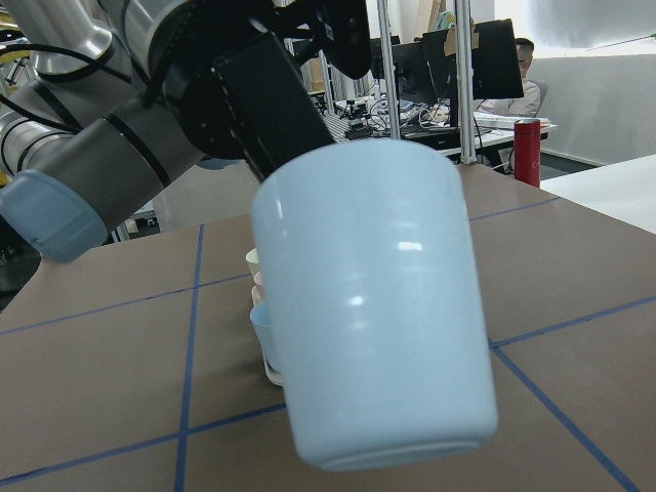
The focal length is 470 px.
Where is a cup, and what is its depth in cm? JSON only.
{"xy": [381, 342], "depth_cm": 14.8}
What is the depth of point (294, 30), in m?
0.360
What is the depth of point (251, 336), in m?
0.731
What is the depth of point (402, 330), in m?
0.149
